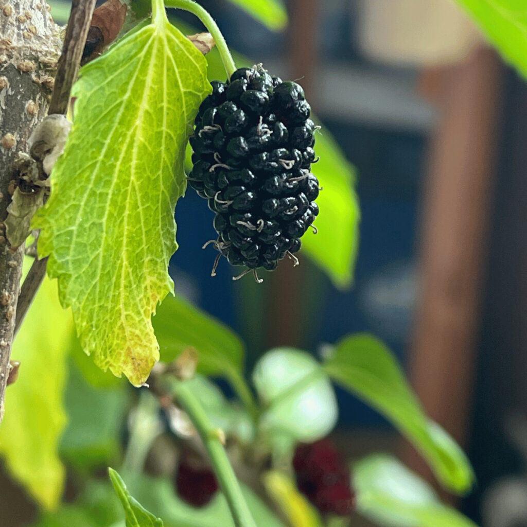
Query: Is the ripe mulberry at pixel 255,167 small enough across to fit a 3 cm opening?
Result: yep
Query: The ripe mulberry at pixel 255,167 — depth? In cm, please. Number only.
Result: 11.0
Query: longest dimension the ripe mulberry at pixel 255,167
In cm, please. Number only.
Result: 2.5
